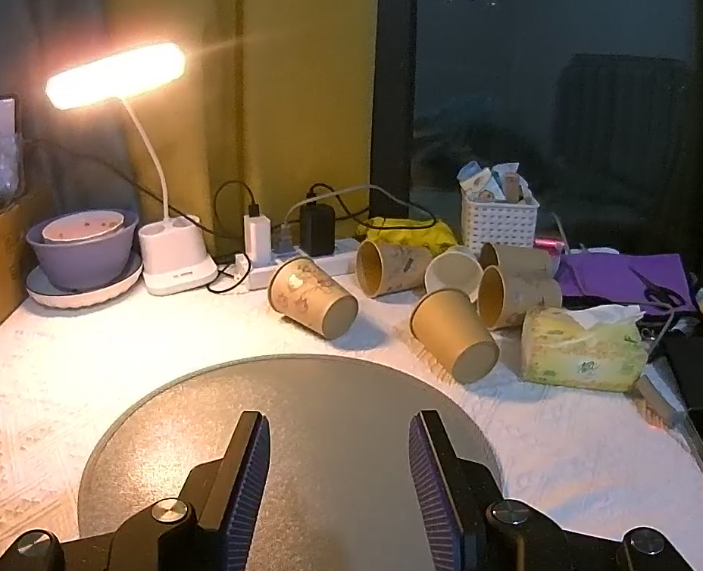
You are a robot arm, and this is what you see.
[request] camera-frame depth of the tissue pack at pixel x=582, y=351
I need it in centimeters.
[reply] approx. 39.8 cm
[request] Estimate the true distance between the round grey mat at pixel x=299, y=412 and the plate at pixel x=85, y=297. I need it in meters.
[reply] approx. 0.340 m
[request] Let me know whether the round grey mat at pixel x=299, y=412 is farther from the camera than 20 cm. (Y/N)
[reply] Y
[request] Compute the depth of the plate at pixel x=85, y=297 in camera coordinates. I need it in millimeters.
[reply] approx. 528 mm
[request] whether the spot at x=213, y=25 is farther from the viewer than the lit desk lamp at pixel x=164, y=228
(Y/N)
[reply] N
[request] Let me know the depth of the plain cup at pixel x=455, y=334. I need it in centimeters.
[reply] approx. 42.4 cm
